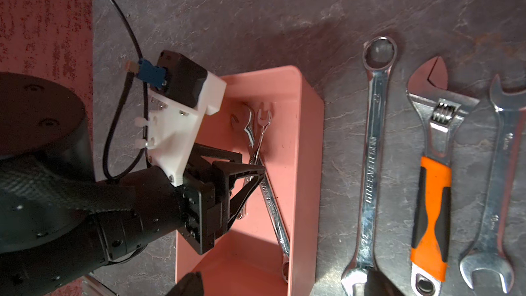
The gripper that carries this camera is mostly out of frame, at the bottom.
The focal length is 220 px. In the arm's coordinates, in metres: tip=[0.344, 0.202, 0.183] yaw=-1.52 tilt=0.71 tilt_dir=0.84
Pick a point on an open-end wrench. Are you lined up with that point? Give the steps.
Open-end wrench: at (380, 48)
Where the gripper would land if lowered vertically: (364, 212)
Offset right in the picture ≈ 0.016 m
Offset up in the picture ≈ 0.160 m
Picture right, in the arm's axes = (cos(yaw), sin(yaw)) = (cos(-1.52), sin(-1.52)) = (0.051, -0.999)
Picture up, in the arm's axes = (-sin(yaw), cos(yaw)) = (0.999, 0.051)
Move = offset right × picture right + offset up × picture up = 0.016 × (0.051, -0.999) + 0.160 × (0.999, 0.051) = (0.161, -0.008) m
New position = tip + move = (0.344, 0.202) + (0.161, -0.008) = (0.505, 0.194) m
Length of the move = √(0.161² + (-0.008)²) = 0.161 m
Lined up (within 0.02 m)? 0.161 ≥ 0.02, so no
